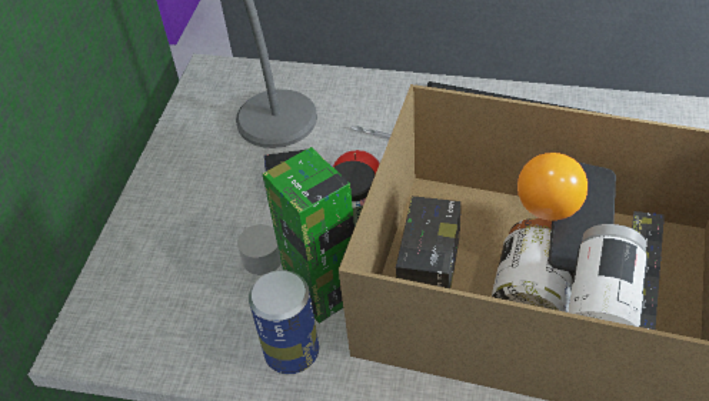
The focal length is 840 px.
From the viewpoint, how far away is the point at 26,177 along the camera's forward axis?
104.3 centimetres

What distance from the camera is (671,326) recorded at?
0.988 meters

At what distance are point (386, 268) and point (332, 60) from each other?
0.616 meters

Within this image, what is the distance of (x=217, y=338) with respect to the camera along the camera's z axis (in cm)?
102.4

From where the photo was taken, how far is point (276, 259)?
3.530 ft

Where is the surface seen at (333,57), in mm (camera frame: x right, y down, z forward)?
(-38, -266, 1567)

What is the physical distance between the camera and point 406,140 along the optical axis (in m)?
1.069

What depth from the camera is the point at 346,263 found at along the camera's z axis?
0.876 meters

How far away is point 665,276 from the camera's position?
40.78 inches

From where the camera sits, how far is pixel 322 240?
926 millimetres

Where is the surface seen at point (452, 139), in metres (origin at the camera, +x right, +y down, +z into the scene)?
(0.129, -0.081, 1.097)

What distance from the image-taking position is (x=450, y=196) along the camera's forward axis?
1.148 meters

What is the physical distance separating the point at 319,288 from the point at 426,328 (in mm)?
147

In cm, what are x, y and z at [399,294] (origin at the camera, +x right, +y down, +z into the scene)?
(4.7, 9.8, 86.8)
